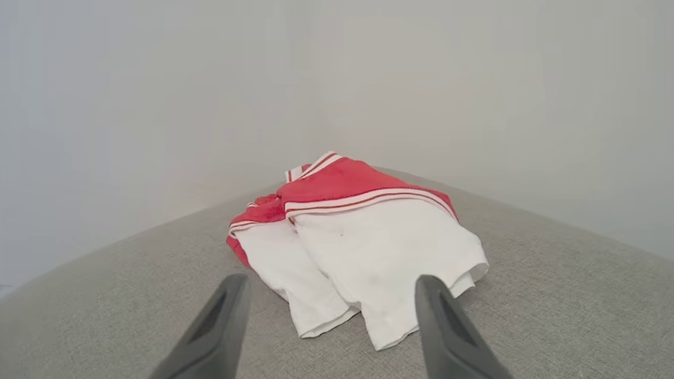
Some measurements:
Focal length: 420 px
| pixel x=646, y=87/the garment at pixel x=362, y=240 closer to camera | garment at pixel x=362, y=240 |
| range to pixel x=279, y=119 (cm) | 108 |
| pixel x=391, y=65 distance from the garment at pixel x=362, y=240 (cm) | 52 |
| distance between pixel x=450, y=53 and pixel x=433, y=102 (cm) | 8 |
